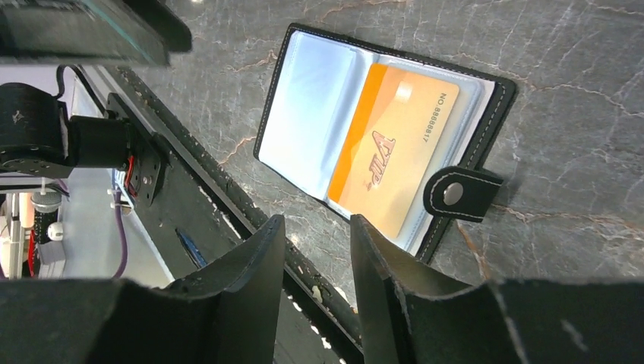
The camera is separated from point 91,84 by 55 cm.
The depth at point 124,98 is 45 cm.
Of point 344,50 and point 429,191, nearest the camera position is point 429,191.
